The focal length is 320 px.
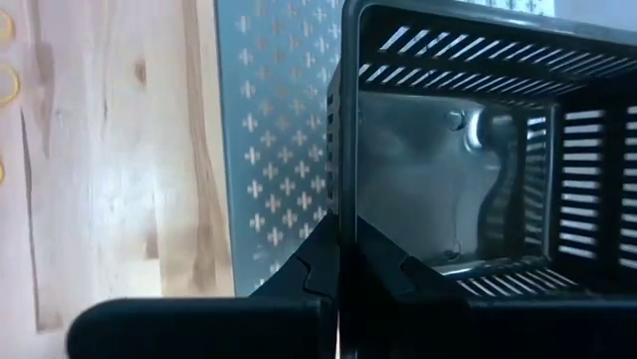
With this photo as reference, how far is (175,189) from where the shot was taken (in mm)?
273

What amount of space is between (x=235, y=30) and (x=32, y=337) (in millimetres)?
291

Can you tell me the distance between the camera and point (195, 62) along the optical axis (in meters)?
0.278

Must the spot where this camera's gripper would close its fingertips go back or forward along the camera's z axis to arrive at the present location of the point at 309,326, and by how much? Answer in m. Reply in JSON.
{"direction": "back", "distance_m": 0.074}

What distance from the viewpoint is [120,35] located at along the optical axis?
26.1 cm

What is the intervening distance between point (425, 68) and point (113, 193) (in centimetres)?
24.8

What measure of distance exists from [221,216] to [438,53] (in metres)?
0.217

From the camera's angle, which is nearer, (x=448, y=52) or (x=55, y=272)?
(x=448, y=52)

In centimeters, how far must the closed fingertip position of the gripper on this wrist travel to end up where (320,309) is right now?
7.5

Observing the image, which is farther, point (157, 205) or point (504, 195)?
point (157, 205)

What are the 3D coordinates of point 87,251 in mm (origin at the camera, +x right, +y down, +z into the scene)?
(-181, 58, 253)

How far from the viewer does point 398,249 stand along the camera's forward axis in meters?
0.078

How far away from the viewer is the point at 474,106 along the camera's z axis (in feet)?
0.646

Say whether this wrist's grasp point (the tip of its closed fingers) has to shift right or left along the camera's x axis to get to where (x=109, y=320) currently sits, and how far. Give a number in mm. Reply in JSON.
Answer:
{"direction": "left", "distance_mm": 33}

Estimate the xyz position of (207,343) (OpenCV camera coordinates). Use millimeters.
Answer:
(-12, 19, 36)

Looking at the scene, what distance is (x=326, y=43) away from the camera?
1.015 ft

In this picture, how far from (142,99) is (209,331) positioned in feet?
0.910

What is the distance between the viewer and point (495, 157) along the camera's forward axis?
7.88 inches

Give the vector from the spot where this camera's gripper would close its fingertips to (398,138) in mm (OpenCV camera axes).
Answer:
(35, -41, 72)

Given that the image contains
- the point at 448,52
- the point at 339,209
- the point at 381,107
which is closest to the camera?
the point at 339,209

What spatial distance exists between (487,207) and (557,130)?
7.3cm

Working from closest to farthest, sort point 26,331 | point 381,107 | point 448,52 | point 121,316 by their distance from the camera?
point 121,316, point 448,52, point 381,107, point 26,331

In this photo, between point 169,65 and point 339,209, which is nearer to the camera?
point 339,209

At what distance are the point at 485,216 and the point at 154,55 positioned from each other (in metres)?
0.279

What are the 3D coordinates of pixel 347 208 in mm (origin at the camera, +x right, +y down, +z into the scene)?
(9, 8, 89)

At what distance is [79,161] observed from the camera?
252 millimetres

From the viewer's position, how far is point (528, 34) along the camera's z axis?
0.120 metres
